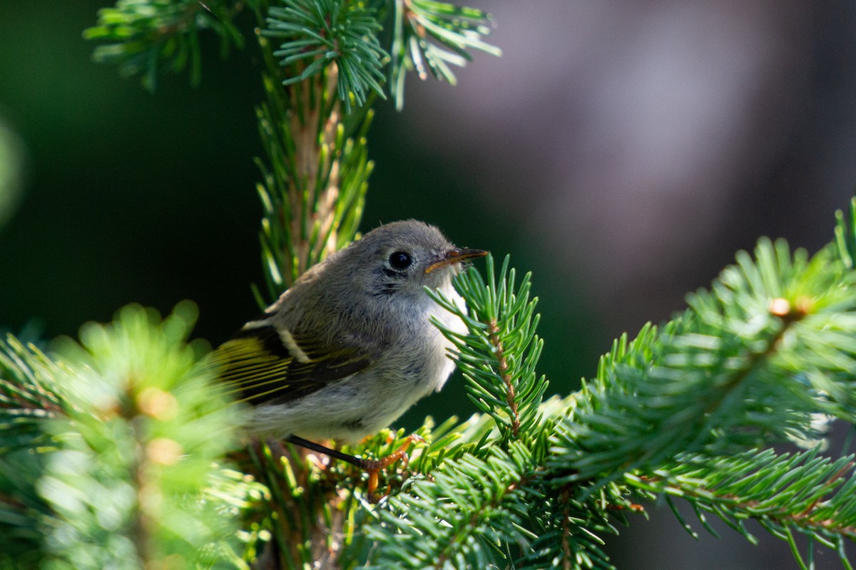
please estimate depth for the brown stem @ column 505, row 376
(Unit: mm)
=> 200
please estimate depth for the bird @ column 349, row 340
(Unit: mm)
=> 291
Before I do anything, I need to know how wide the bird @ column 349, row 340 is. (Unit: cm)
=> 4.6
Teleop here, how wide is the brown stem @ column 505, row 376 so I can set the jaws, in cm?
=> 0.2
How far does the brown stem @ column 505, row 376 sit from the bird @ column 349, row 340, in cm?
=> 9.8
